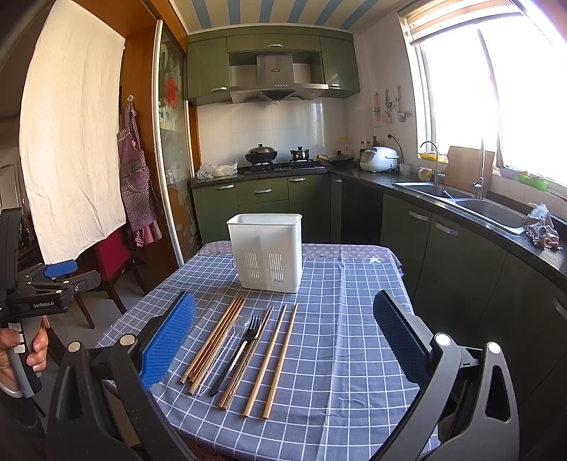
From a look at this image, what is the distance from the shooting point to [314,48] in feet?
5.243

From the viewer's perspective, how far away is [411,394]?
7.76 inches

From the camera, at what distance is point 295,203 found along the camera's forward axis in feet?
6.619

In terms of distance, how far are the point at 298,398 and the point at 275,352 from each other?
0.092 m

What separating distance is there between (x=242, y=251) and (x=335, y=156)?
1.923 meters

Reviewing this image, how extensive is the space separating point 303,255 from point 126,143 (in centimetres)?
134.9

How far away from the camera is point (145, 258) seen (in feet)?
4.905

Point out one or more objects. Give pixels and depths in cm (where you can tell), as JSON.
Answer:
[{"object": "sink counter", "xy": [461, 202]}, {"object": "blue-grey checked cloth", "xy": [347, 348], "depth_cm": 30.3}, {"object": "clear plastic spoon", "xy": [227, 349]}, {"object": "white slotted utensil holder", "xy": [268, 252], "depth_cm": 42.5}]

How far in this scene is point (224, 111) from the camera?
6.831ft

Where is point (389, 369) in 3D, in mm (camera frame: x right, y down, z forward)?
(158, 200, 248)

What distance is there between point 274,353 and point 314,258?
12.59 inches

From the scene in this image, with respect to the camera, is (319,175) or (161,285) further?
(319,175)

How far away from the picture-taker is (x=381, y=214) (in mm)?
1189

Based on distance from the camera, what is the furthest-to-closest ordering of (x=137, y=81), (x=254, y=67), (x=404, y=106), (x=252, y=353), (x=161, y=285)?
(x=254, y=67)
(x=404, y=106)
(x=137, y=81)
(x=161, y=285)
(x=252, y=353)

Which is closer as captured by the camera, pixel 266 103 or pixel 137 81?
pixel 137 81

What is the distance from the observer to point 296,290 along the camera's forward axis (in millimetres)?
453

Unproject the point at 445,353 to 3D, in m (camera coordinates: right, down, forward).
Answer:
(0.059, 0.043, 0.053)

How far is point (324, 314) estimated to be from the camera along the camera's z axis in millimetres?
384
